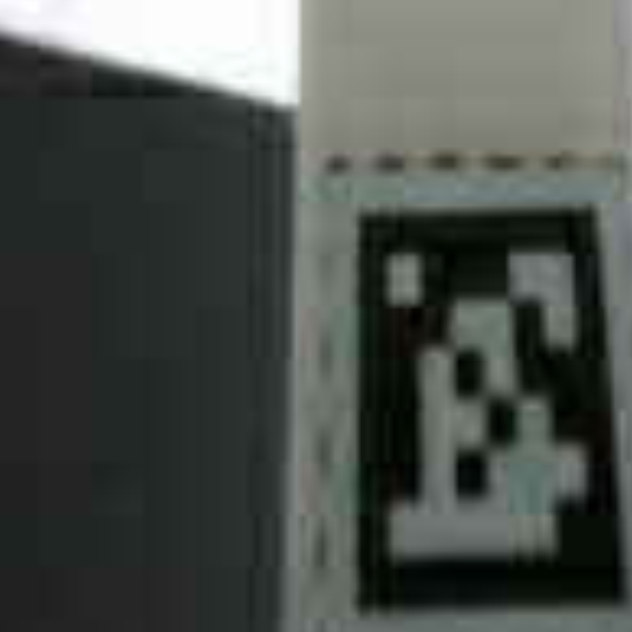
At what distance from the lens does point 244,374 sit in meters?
0.246

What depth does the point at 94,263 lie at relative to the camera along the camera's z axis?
230 millimetres

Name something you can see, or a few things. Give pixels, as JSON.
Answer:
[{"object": "leg", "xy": [491, 413]}]

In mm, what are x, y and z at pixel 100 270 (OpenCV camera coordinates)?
(-47, -6, 230)

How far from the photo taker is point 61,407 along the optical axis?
9.93 inches

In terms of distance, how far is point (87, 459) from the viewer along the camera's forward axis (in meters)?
0.263

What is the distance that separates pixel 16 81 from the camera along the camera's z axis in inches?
8.13

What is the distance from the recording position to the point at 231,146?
213 millimetres

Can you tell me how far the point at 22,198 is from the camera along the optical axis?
0.725ft

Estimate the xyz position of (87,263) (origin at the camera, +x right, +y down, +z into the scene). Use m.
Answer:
(-0.049, -0.006, 0.230)

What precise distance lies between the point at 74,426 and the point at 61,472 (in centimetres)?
1.2

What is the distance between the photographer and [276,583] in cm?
28.8
